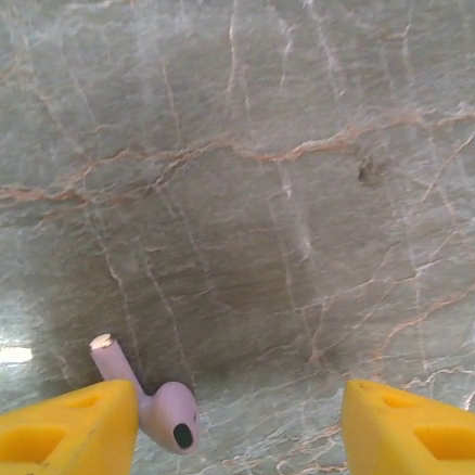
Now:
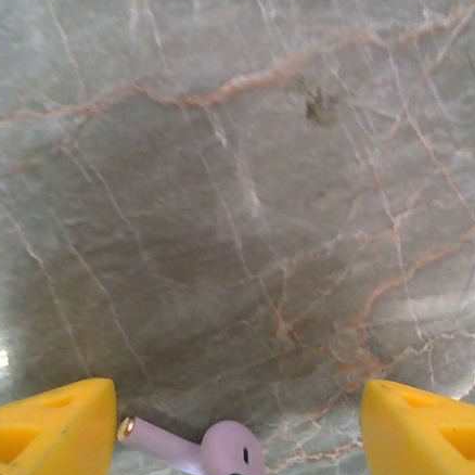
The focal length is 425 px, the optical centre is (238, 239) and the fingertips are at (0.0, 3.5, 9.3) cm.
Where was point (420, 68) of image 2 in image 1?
[452, 148]
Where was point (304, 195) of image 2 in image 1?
[347, 243]
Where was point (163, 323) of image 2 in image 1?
[216, 343]
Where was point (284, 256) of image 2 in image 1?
[325, 293]
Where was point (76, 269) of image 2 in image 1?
[149, 291]
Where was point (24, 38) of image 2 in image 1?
[137, 92]
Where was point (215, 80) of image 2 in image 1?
[289, 142]
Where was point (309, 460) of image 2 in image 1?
[321, 471]
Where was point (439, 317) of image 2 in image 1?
[443, 354]
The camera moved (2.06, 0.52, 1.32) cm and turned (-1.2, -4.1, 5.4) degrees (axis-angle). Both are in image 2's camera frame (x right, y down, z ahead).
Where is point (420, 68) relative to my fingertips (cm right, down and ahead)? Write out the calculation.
In image 1: (452, 148)
Lens distortion: small
Corrected for the turn = (452, 148) rotated by (1.2, 4.1, -5.4) degrees = (482, 113)
Shift in x = 482 − 420 = 62 px
Pixels from centre = 482 − 238 = 244 px
Depth = (focal length × move right − pixels from centre × move ahead) / shift = (425 × 2.06 − 244 × 1.32) / 62 = (875.5 − 322.08) / 62 = 553.42 / 62 = 8.9 cm
Right of the camera = (x − centre x) × depth / focal length = (420 − 238) × 8.9 / 425 = 3.8 cm
Down from the camera = (y − centre y) × depth / focal length = (68 − 239) × 8.9 / 425 = -3.6 cm
Offset = (right, down, depth) − fingertips = (3.8, -3.6, 8.9) − (0.0, 3.5, 9.3) = (3.8, -7.1, -0.4) cm
Would closing now pinch that exact spot? no
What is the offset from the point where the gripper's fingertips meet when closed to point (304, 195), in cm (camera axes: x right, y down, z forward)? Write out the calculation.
In image 1: (347, 243)
Lens distortion: small
Corrected for the turn = (347, 243) rotated by (1.2, 4.1, -5.4) degrees = (380, 222)
Shift in x = 380 − 304 = 76 px
Pixels from centre = 380 − 238 = 142 px
Depth = (focal length × move right − pixels from centre × move ahead) / shift = (425 × 2.06 − 142 × 1.32) / 76 = (875.5 − 187.44) / 76 = 688.06 / 76 = 9.1 cm
Right of the camera = (x − centre x) × depth / focal length = (304 − 238) × 9.1 / 425 = 1.4 cm
Down from the camera = (y − centre y) × depth / focal length = (195 − 239) × 9.1 / 425 = -0.9 cm
Offset = (right, down, depth) − fingertips = (1.4, -0.9, 9.1) − (0.0, 3.5, 9.3) = (1.4, -4.4, -0.2) cm
Would closing now pinch that exact spot? no
